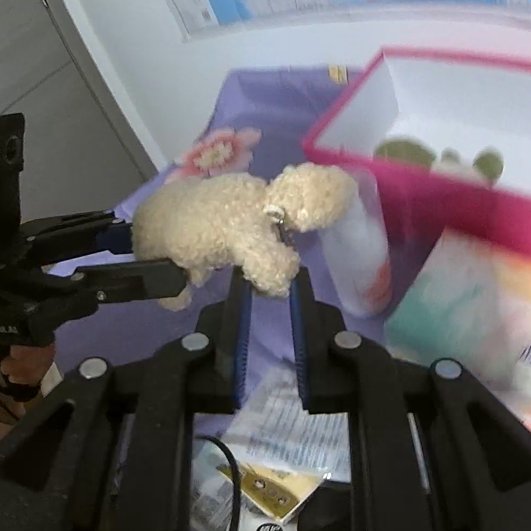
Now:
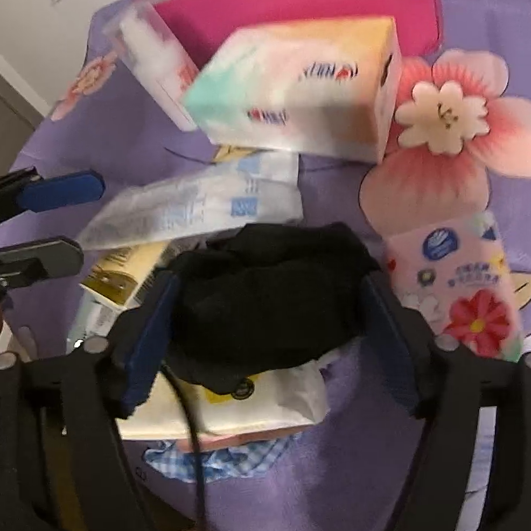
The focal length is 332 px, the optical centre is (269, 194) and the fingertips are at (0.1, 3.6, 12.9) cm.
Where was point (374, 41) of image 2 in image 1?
out of view
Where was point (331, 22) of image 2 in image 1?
out of view
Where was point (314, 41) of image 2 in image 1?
out of view
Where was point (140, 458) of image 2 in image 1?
out of view
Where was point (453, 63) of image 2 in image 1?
out of view
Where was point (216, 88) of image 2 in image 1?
[431, 326]
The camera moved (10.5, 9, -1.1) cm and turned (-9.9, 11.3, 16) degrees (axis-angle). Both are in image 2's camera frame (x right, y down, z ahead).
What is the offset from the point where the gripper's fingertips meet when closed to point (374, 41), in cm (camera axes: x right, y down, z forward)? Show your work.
In image 1: out of view, so can't triangulate
Depth by eye ≈ 16.8 cm
Right of the camera ≈ 6.0 cm
Down from the camera ≈ -8.8 cm
Offset = (right, down, depth) - fingertips = (6.0, -8.8, 16.8) - (0.1, 3.6, 12.9) = (5.9, -12.4, 3.9) cm
Between the fingers? no
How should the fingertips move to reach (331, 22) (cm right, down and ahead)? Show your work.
In image 1: out of view, so can't triangulate
Depth by eye ≈ 19.2 cm
Right of the camera ≈ 4.0 cm
Down from the camera ≈ -11.2 cm
Offset = (right, down, depth) - fingertips = (4.0, -11.2, 19.2) - (0.1, 3.6, 12.9) = (3.9, -14.8, 6.3) cm
Between the fingers? no
